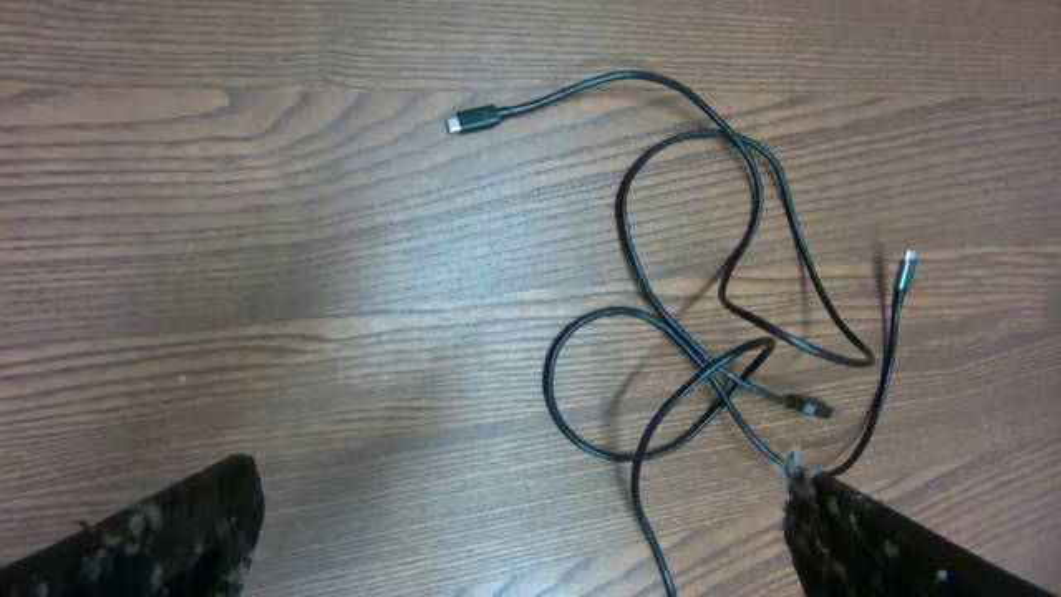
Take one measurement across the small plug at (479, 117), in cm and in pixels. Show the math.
True size ≈ 3.1 cm
Endpoints: (446, 125), (498, 114)
Size in the image = √((498 − 446)² + (125 − 114)²) = 53 px
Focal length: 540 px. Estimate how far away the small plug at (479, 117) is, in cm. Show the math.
Depth = focal length × true size / size in the image = 540 × 3.1 / 53 = 31.6 cm
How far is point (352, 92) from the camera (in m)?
0.29
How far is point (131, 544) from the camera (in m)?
0.07
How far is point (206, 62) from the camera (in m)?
0.28
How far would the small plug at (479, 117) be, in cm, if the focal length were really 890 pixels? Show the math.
Depth = focal length × true size / size in the image = 890 × 3.1 / 53 = 52.1 cm
